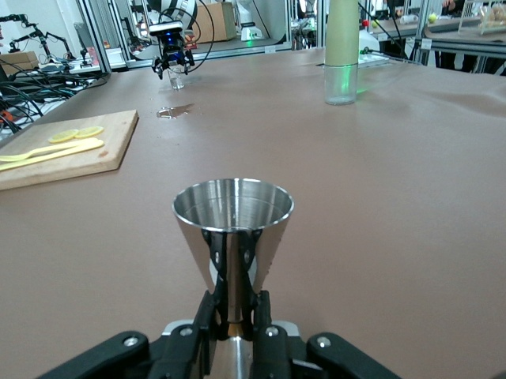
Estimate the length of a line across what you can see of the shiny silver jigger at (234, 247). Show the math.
Physical span ≈ 3.9 cm
Opposite edges: (180, 228), (271, 261)
Span in the image = √((271 - 180)² + (261 - 228)²) = 97 px
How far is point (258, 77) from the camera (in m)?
1.090
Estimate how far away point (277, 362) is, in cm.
9.3
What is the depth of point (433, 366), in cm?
17.9
